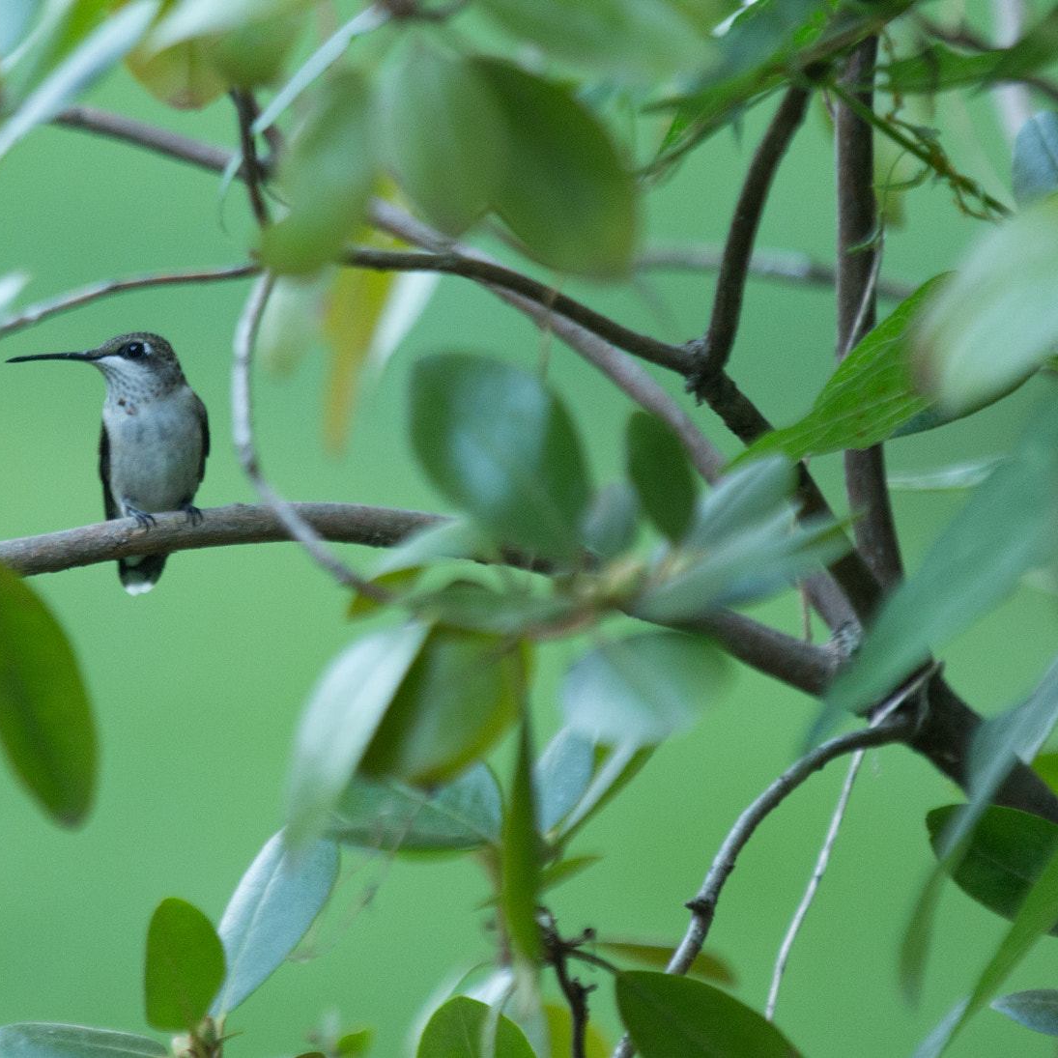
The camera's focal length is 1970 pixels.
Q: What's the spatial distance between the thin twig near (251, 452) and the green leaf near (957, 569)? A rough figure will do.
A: 17 centimetres
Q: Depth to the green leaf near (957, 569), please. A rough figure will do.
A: 44 centimetres
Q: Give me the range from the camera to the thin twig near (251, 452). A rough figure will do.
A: 48 centimetres
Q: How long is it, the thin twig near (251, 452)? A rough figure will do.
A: 8 centimetres
